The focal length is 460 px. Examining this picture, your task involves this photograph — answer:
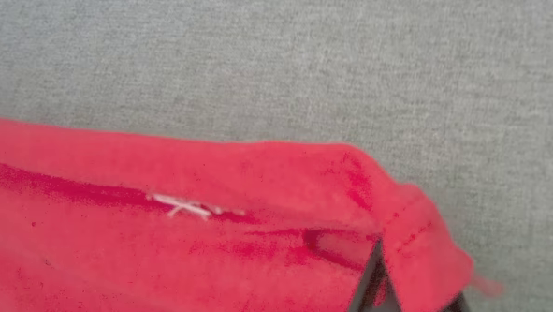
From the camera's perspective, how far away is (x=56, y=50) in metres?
0.273

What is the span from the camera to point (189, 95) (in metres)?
0.224

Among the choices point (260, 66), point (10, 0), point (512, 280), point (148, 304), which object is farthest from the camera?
point (10, 0)

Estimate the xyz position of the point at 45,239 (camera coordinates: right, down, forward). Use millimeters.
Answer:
(-98, 37, 225)

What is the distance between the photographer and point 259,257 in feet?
0.577

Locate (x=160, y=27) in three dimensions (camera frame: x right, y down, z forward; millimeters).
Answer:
(-52, -60, 249)

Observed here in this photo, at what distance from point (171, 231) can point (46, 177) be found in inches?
2.89

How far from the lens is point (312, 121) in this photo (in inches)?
7.57

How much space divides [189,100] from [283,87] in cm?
4.4

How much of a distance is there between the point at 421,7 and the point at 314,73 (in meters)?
0.052

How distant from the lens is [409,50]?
0.612ft

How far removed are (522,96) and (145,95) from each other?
0.165 metres

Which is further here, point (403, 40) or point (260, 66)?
point (260, 66)

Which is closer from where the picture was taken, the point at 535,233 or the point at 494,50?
the point at 535,233

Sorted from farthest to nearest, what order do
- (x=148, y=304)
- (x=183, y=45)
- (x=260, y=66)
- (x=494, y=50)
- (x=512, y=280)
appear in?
(x=183, y=45), (x=260, y=66), (x=148, y=304), (x=494, y=50), (x=512, y=280)

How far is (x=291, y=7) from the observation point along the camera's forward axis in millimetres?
221

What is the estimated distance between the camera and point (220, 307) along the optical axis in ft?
0.582

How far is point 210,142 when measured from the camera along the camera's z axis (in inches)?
7.82

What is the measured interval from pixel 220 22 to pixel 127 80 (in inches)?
2.00

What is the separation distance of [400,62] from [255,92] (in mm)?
63

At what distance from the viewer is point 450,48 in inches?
7.05

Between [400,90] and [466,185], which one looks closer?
[466,185]

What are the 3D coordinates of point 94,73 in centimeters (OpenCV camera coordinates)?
(-8.3, -3.8, 25.5)
